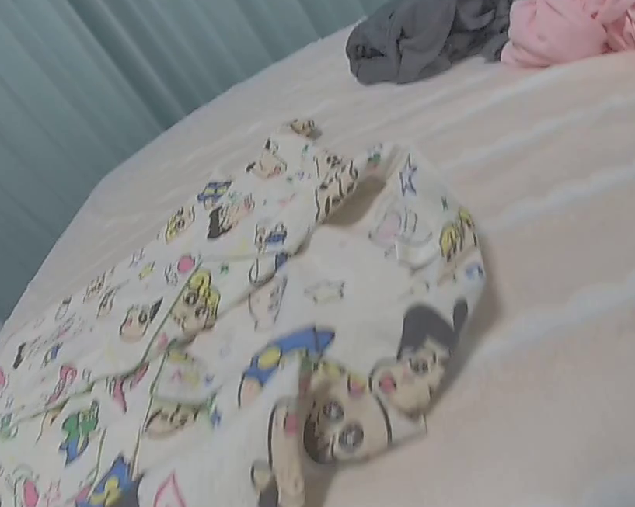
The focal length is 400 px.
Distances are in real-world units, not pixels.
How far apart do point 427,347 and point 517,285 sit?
6.0 centimetres

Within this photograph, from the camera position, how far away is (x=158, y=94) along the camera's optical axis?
1.54 meters

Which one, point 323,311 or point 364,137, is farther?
point 364,137

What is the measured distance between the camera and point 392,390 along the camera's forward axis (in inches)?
5.81

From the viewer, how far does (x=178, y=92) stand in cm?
154.1

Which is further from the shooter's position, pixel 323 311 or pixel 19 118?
pixel 19 118

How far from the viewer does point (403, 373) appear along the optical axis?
0.15 metres

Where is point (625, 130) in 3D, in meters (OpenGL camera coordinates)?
(0.197, 0.092, -0.225)

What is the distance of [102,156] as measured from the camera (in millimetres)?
1653

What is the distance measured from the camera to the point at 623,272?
151mm

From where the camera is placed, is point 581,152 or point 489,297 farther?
point 581,152

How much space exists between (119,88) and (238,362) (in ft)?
5.41

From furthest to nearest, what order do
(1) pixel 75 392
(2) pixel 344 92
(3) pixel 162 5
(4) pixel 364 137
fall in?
(3) pixel 162 5 > (2) pixel 344 92 > (4) pixel 364 137 > (1) pixel 75 392

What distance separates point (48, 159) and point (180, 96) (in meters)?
0.67

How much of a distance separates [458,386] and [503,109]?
0.840ft

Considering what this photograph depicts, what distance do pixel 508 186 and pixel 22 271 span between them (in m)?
2.38

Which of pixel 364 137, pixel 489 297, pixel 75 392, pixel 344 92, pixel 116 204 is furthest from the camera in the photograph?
pixel 116 204

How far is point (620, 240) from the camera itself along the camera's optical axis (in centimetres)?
16.5

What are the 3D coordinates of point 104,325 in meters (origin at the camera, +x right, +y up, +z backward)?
(-0.207, -0.062, -0.362)

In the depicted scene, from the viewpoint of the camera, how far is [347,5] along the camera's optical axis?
4.665 feet

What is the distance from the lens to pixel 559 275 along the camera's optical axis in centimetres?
16.7

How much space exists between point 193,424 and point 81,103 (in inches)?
68.45

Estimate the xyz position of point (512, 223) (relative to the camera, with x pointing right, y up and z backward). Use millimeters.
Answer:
(105, 20, -208)
